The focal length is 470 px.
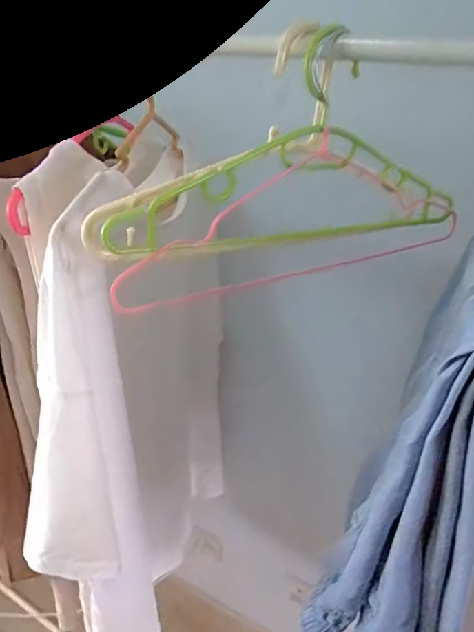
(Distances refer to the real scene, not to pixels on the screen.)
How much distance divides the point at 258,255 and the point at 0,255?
0.39 metres

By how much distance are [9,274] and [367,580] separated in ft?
1.54

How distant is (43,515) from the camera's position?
1.478ft

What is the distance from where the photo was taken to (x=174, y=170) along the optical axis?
2.020ft

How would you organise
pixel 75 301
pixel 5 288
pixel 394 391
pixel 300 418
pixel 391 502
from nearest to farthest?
pixel 391 502 < pixel 75 301 < pixel 5 288 < pixel 394 391 < pixel 300 418

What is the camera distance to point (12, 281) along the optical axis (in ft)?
1.72

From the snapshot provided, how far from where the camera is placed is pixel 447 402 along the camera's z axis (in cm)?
30.3

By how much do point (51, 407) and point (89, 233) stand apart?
0.15m

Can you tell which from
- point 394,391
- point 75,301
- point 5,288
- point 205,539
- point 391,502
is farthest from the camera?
point 205,539

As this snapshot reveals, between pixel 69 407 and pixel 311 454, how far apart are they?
1.507 feet

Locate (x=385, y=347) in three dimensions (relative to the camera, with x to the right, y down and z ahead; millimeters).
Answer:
(210, 44, 672)

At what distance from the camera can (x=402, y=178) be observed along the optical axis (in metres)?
0.49

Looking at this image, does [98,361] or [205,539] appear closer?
[98,361]

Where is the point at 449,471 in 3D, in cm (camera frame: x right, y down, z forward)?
(14.7, 10.8, 32.8)

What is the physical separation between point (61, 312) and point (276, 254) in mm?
417

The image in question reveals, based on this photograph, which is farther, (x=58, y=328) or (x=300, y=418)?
(x=300, y=418)

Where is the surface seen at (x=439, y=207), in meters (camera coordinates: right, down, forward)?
(0.229, -0.122, 0.536)

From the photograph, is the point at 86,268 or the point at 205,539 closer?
the point at 86,268

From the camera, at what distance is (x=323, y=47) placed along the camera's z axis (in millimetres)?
384

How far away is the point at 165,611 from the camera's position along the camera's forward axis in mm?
1277

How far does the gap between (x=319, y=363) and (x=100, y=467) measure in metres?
0.38

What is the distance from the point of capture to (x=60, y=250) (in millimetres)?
384

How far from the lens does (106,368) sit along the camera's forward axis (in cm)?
46.0
